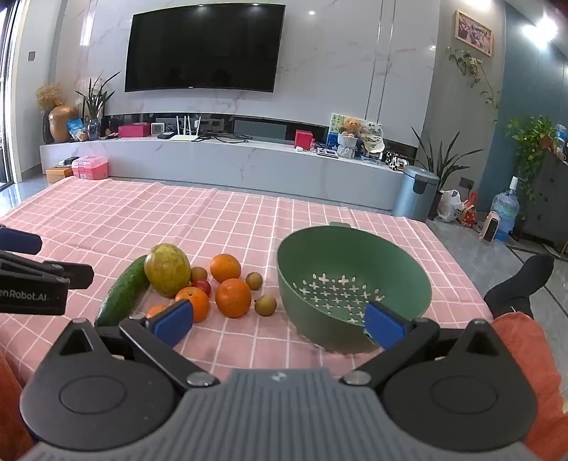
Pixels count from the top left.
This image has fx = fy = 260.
Input: Pixel (473, 257) or pixel (303, 242), which one's closer? Tell me briefly.
Output: pixel (303, 242)
Input: Give me the depth of pixel (333, 181). (Unit: feet) Tell me briefly.
Output: Approximately 5.8 ft.
Input: Does pixel (194, 252) appear closer to the camera than pixel (208, 326) in this picture?
Output: No.
Input: Depth estimate for pixel (328, 103), please. (Unit: feet) Tell me briefly.
Output: The depth is 5.7 ft.
Input: Does pixel (143, 49) lie beyond 2 ft of the camera?
Output: Yes.
